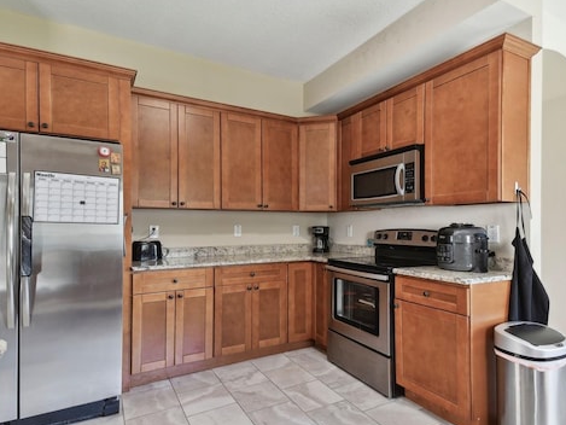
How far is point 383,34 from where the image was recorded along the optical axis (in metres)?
3.01

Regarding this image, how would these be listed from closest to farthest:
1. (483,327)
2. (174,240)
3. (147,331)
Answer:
(483,327)
(147,331)
(174,240)

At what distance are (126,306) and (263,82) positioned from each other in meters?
2.73

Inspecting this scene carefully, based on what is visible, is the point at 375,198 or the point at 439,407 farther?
the point at 375,198

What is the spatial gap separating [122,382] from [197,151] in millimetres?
2002

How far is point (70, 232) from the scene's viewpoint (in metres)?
2.26

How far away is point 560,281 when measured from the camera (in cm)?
326

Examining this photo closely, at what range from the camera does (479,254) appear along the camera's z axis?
2363 millimetres

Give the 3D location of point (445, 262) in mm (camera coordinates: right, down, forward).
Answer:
(1121, 346, 2408)

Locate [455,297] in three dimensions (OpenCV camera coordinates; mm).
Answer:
(1048, 518, 2117)

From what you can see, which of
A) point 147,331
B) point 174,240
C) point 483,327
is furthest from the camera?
point 174,240

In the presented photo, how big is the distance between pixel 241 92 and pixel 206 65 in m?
0.44

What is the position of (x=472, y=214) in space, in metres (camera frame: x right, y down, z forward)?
(1.45, 0.02, 2.68)

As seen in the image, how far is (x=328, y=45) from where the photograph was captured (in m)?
3.32

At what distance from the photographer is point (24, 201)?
2.15 metres

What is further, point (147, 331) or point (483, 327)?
point (147, 331)

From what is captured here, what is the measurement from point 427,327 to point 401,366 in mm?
398

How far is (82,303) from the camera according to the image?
2.29m

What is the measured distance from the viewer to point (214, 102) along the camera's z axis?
351cm

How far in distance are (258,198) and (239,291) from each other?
974 mm

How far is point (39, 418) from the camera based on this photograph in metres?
2.18

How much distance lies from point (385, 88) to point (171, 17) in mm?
1984

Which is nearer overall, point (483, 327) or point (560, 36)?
point (483, 327)
